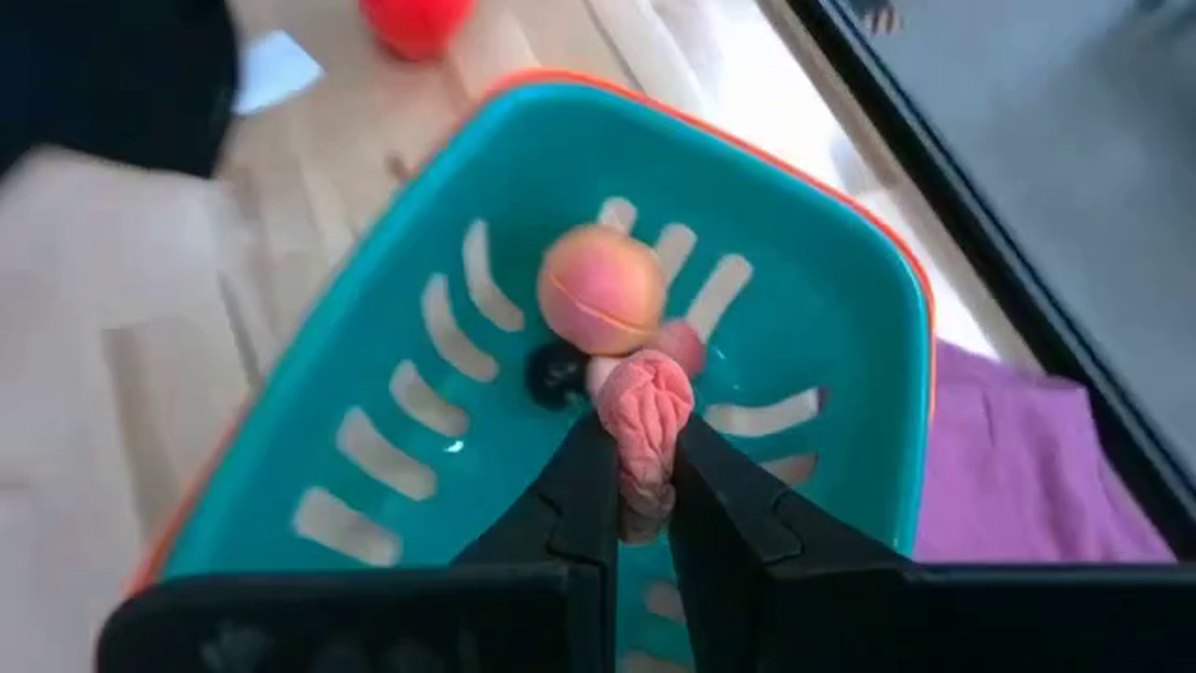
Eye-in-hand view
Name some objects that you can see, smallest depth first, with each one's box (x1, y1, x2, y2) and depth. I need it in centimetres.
teal plastic basket: [144, 73, 933, 666], 23.0 cm
pink peach ball: [536, 224, 665, 355], 23.2 cm
black object: [525, 340, 591, 409], 24.3 cm
purple cloth: [914, 342, 1174, 563], 25.8 cm
black object: [0, 0, 237, 176], 26.3 cm
white paper piece: [234, 30, 323, 116], 29.3 cm
black object: [761, 0, 1196, 559], 184.9 cm

